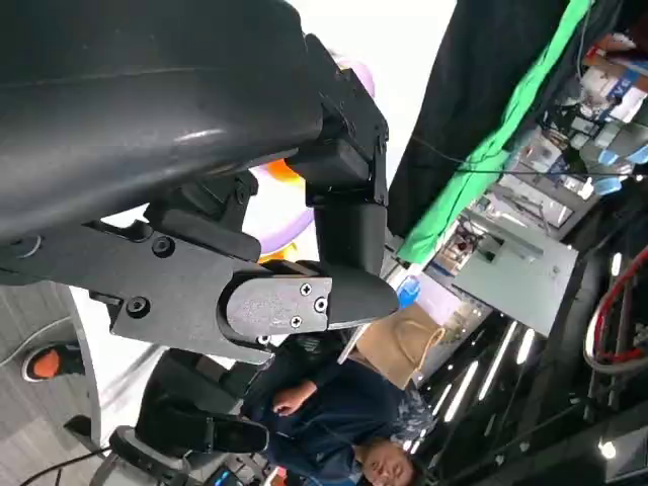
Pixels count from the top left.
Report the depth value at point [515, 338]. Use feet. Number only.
13.9

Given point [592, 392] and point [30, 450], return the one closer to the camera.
point [30, 450]

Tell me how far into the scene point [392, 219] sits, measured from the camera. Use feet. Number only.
3.5

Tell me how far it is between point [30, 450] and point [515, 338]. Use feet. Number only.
13.6

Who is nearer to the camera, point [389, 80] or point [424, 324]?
point [389, 80]

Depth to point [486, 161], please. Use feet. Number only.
3.2

